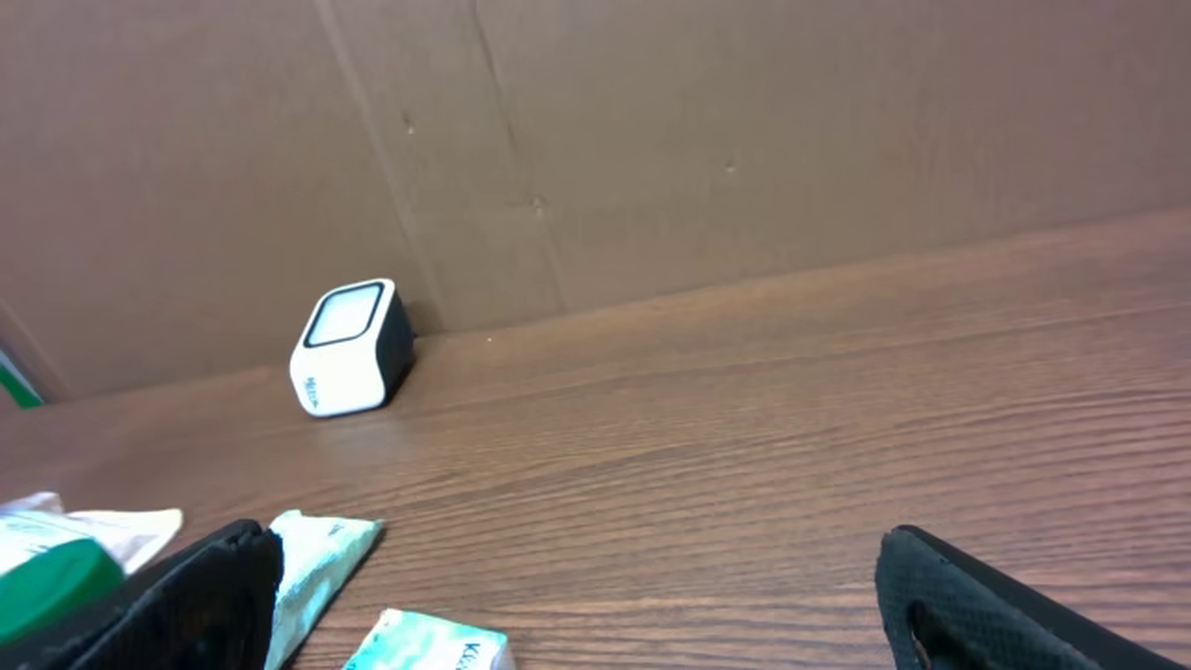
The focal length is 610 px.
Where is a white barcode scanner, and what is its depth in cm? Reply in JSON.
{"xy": [354, 352], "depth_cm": 54.9}
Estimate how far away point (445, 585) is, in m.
0.35
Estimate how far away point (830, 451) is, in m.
0.36
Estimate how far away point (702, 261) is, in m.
0.61
